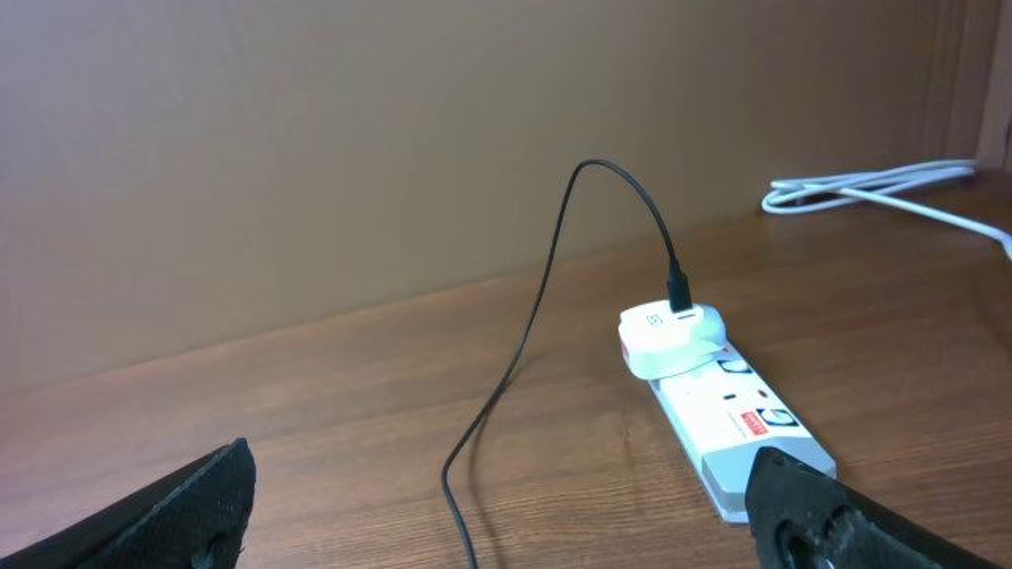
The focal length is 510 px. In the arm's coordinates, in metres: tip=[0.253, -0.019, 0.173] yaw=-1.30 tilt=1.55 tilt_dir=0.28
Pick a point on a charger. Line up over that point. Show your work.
Charger: at (671, 337)
Where the gripper would land: below the image
Error right in the image ≈ 0.082 m
Error up in the image ≈ 0.224 m
Image right, in the arm's axes = (cos(yaw), sin(yaw)) = (cos(-1.30), sin(-1.30)) = (0.267, -0.964)
Image up, in the arm's axes = (-sin(yaw), cos(yaw)) = (0.964, 0.267)
Move = error right · image right + error up · image up = 0.082 · (0.267, -0.964) + 0.224 · (0.964, 0.267) = (0.238, -0.019) m
New position = tip + move = (0.253, -0.019) + (0.238, -0.019) = (0.491, -0.038) m
Distance to move = √(0.238² + (-0.019)²) = 0.239 m
Lined up before the move (within 0.02 m)? 0.239 ≥ 0.02, so no
